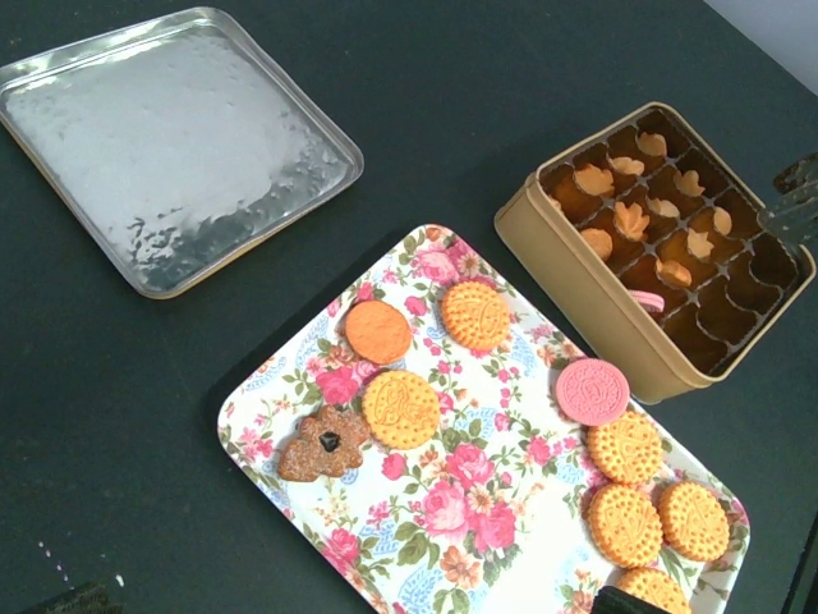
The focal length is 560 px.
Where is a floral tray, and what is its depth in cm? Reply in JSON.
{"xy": [446, 527], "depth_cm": 31.5}
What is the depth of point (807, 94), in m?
0.631
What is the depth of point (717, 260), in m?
0.409
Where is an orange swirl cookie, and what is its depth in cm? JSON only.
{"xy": [400, 406], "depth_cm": 32.9}
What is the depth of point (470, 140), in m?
0.451
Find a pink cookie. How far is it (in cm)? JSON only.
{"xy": [592, 384], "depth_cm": 36.7}
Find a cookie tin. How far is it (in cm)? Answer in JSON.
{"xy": [185, 150], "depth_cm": 37.1}
